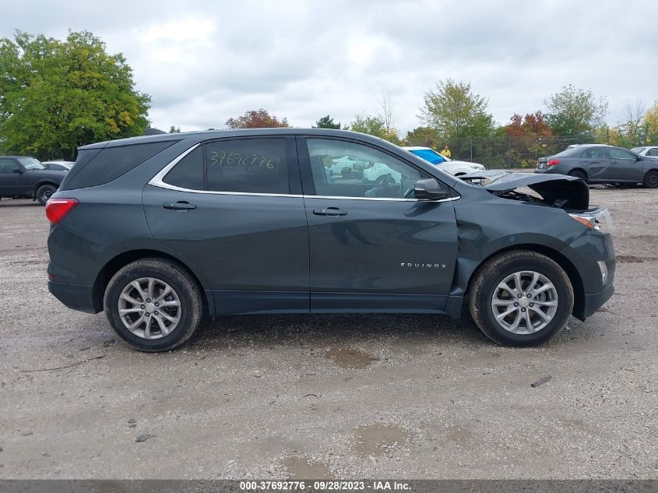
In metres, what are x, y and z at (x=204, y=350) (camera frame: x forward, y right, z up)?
(4.72, -1.03, -0.86)

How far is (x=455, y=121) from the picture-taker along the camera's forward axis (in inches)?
1634

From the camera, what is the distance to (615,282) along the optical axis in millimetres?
6746

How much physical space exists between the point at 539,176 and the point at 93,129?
43852 millimetres

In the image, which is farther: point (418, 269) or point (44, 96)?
point (44, 96)

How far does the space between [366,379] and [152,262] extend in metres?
1.93

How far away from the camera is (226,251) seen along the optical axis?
4.51 m

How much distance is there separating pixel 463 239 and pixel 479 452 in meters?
1.83

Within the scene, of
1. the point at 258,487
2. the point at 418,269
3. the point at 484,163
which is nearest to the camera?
the point at 258,487

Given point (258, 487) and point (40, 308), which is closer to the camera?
point (258, 487)

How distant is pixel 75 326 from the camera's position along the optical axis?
5398 mm

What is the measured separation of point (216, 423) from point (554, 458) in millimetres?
1946

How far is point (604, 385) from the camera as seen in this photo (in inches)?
154

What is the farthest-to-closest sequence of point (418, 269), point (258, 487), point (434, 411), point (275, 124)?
point (275, 124), point (418, 269), point (434, 411), point (258, 487)

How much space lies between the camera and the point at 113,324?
462 centimetres

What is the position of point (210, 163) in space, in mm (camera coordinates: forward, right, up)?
(4664, -968, 681)

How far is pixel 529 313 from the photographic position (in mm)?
4574

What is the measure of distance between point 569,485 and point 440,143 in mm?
37047

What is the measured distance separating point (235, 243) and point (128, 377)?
127cm

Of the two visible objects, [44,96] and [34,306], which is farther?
[44,96]

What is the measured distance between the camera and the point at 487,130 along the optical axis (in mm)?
41469

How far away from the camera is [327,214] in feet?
14.7

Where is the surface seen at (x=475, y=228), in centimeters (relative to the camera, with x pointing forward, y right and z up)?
(449, 115, 14)
